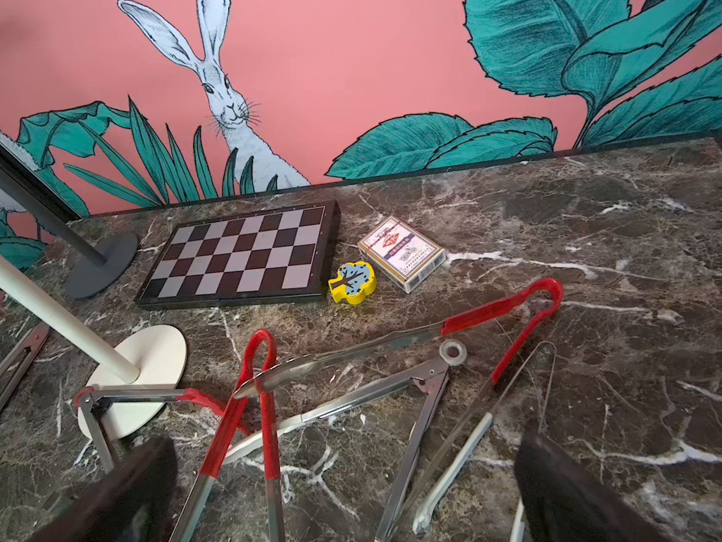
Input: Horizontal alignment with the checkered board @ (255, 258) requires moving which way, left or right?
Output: Left
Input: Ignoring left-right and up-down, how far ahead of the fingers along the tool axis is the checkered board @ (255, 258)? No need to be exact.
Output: Approx. 13 inches
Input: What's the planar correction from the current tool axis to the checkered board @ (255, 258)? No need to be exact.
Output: Left: 5 inches, then down: 5 inches
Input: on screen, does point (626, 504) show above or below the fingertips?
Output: Below
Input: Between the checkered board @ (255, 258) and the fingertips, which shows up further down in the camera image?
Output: The fingertips
